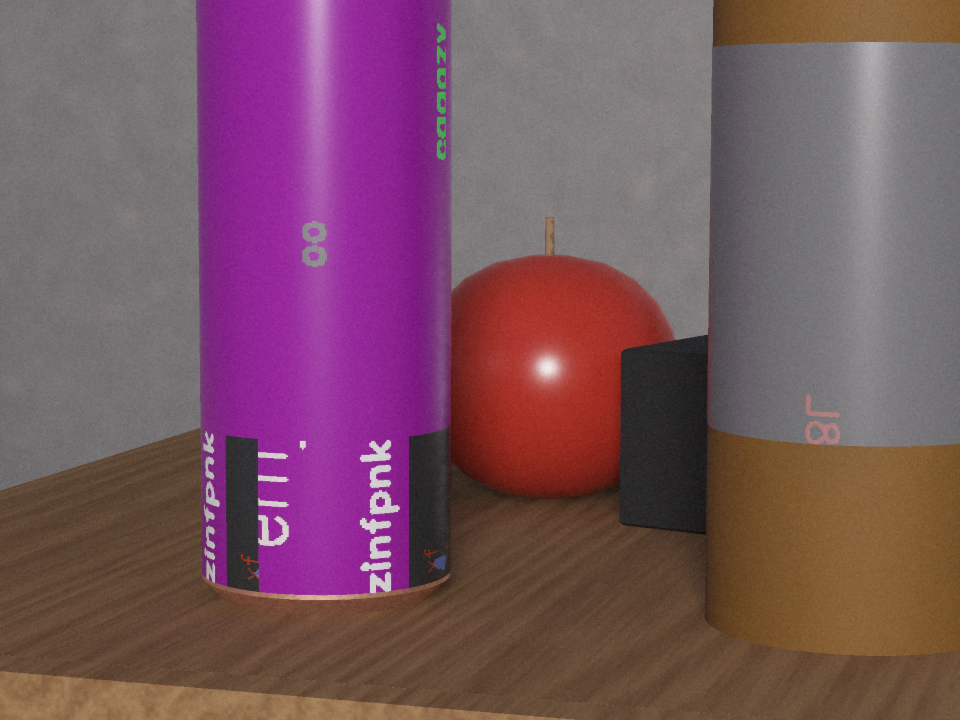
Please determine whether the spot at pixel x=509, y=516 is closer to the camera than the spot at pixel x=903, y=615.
no
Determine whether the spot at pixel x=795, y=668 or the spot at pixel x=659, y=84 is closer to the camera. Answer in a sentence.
The spot at pixel x=795, y=668 is the nearer one.
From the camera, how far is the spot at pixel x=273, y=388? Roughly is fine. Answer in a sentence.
I'd estimate 0.45m.
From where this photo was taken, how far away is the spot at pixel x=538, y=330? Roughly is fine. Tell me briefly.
Roughly 0.56m.
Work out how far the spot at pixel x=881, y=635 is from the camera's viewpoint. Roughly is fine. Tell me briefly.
Close to 0.42m.
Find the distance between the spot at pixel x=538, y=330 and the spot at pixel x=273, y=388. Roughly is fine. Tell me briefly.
~0.13m
